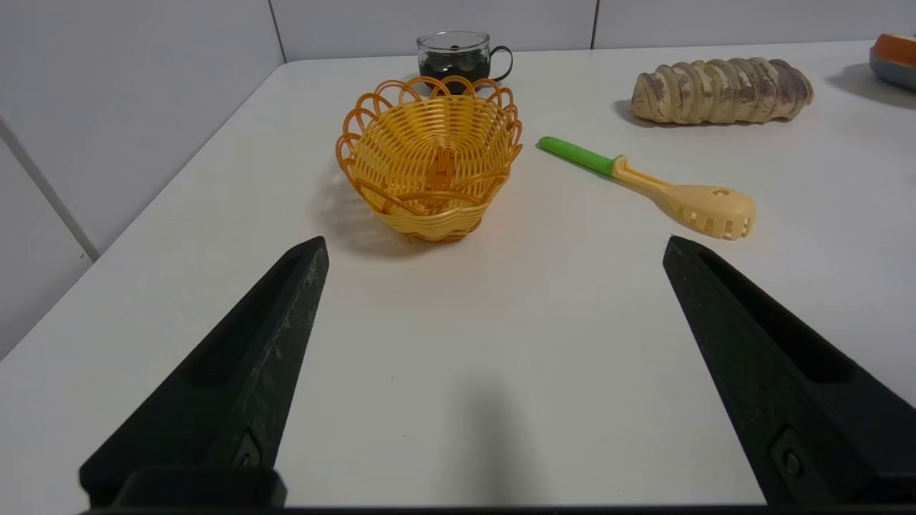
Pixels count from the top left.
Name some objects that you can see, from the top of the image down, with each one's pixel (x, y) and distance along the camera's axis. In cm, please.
1. glass cup: [465, 53]; 44.9 cm
2. beige brown bread loaf: [756, 89]; 38.5 cm
3. yellow wicker basket: [429, 156]; 35.7 cm
4. orange gray plastic object: [716, 212]; 27.9 cm

